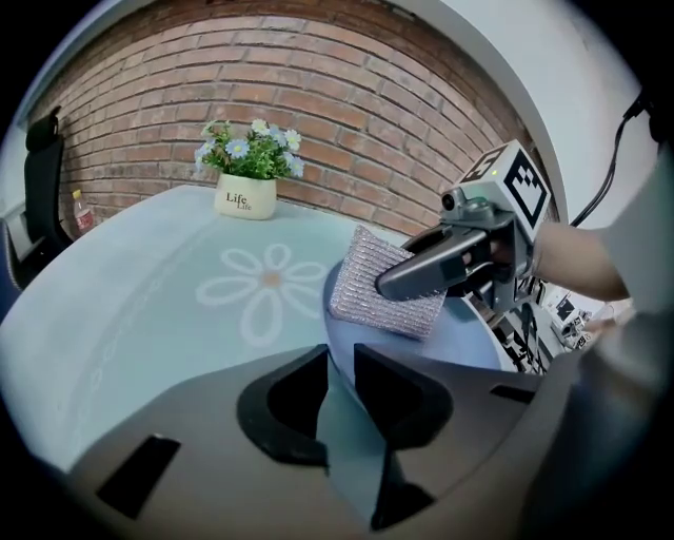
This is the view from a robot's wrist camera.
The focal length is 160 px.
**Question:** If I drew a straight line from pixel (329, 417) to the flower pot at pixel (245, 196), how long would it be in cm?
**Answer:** 32.1

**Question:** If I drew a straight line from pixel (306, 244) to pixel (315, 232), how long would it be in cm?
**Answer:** 5.9

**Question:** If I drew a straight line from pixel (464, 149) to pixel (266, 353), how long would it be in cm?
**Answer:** 71.9

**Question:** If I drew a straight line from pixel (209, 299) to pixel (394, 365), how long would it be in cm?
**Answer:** 16.3

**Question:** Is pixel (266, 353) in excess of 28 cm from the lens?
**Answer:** no

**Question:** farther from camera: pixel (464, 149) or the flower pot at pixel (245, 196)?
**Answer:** pixel (464, 149)

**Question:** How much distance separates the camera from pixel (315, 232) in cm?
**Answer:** 31.8

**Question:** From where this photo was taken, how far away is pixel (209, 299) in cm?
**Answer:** 12.8

